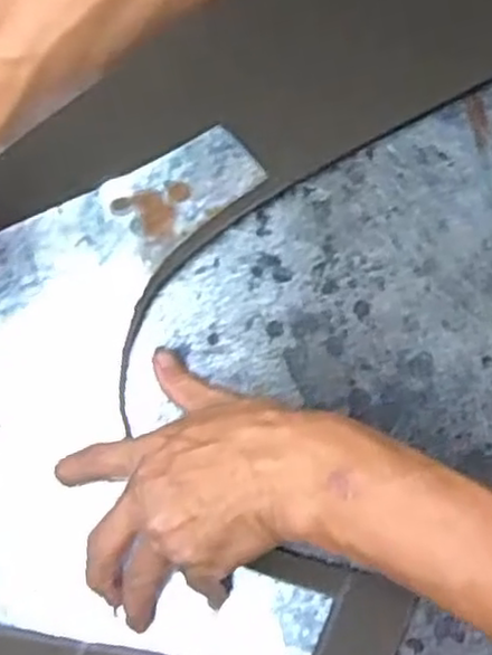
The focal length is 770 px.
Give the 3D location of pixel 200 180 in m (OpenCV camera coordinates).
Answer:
(-0.026, -0.085, 0.459)

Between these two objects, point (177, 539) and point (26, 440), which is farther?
point (26, 440)

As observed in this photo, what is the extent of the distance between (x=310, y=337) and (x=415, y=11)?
0.227m

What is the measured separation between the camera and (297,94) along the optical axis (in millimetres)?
519

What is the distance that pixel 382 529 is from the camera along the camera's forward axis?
0.973 feet

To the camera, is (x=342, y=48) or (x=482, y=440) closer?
(x=482, y=440)

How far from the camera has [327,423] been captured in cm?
32.7

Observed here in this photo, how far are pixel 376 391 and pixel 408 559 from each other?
15.3cm

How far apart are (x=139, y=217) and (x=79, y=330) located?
7.5 centimetres

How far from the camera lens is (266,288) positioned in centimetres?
45.1

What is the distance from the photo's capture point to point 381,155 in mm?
464

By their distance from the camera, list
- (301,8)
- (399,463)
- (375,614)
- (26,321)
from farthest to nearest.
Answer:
(301,8)
(26,321)
(375,614)
(399,463)

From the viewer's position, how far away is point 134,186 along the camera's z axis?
462 millimetres

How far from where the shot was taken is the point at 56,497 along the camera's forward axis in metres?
0.423

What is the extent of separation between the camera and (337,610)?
1.316 ft

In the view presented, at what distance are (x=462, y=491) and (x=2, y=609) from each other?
0.849 ft

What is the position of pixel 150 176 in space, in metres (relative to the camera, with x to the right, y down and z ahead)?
(-0.056, -0.088, 0.462)

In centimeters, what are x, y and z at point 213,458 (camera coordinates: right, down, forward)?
(-1.4, 5.9, 33.9)

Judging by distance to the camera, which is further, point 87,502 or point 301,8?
point 301,8

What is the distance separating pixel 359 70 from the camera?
516 mm

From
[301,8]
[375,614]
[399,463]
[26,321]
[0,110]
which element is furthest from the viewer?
[301,8]

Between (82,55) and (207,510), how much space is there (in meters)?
0.206

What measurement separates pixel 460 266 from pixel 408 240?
33mm
